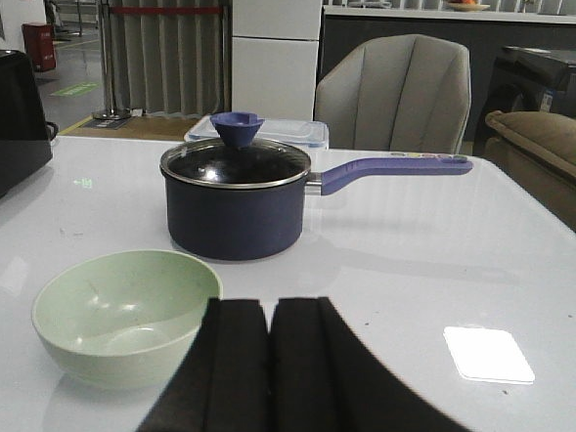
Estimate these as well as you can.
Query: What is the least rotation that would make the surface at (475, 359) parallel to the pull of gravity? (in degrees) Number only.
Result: 89
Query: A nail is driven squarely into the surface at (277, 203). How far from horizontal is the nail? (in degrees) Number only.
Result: 1
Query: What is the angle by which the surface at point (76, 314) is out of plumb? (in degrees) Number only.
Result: 12
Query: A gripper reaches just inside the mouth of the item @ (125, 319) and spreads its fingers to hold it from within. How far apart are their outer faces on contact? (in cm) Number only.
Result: 13.2
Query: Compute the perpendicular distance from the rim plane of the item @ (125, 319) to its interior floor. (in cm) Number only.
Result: 5.4
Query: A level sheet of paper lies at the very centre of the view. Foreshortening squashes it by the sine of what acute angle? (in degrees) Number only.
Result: 25
